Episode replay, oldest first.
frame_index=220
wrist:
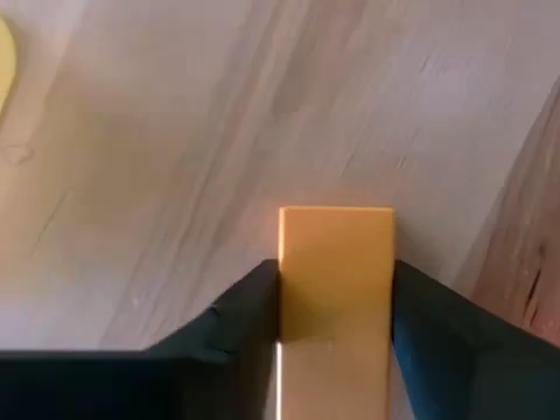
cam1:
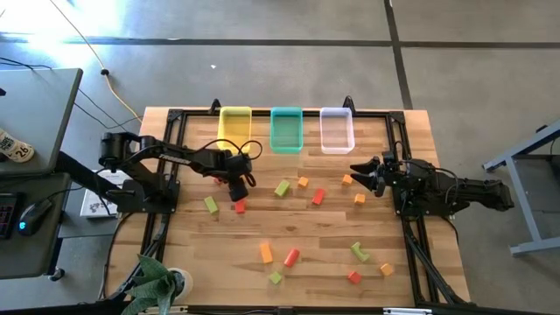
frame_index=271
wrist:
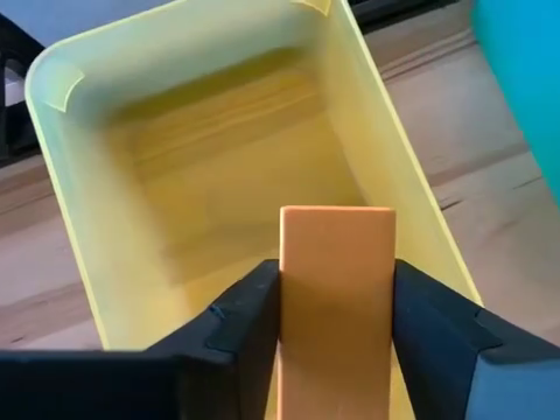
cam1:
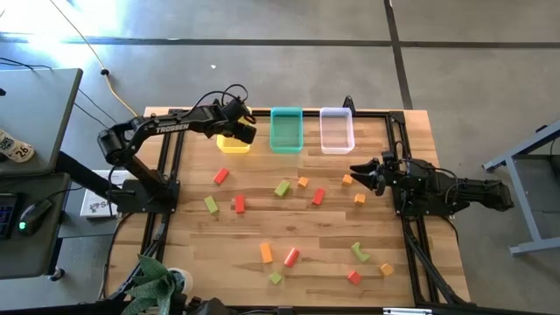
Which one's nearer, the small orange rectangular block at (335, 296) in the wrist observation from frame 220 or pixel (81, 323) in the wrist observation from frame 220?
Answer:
the small orange rectangular block at (335, 296) in the wrist observation from frame 220
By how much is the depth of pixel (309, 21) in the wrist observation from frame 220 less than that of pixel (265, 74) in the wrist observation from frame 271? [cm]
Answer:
10.6cm
